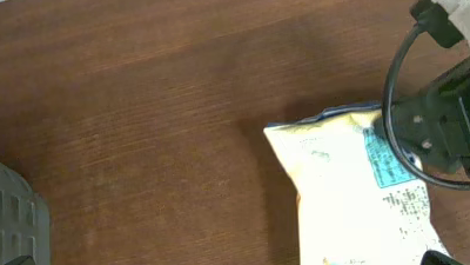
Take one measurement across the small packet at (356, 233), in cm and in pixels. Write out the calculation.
True span ≈ 10.6 cm
Opposite edges: (299, 245), (429, 219)
Span in pixels = sqrt((429 - 299)^2 + (245 - 219)^2) = 133 px
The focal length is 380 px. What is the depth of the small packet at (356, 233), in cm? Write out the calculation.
Distance = focal length * true span / span in pixels = 380 * 10.6 / 133 = 30.3 cm
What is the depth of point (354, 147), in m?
0.323
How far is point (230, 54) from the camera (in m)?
0.419
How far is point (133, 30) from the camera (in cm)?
44.8
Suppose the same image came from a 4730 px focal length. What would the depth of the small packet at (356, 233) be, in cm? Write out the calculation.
Distance = focal length * true span / span in pixels = 4730 * 10.6 / 133 = 377.0 cm
